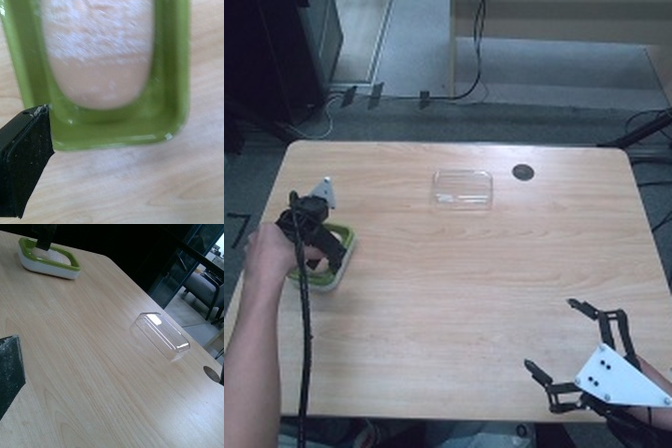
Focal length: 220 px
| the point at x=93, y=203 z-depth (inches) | 7.6 |
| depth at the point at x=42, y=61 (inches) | 5.1 |
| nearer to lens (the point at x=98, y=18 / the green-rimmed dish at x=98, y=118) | point at x=98, y=18 |
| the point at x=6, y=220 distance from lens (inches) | 8.1 |
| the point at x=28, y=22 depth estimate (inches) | 4.7 |
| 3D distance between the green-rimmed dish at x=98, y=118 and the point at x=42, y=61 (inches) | 2.0 |
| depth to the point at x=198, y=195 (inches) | 7.3 |
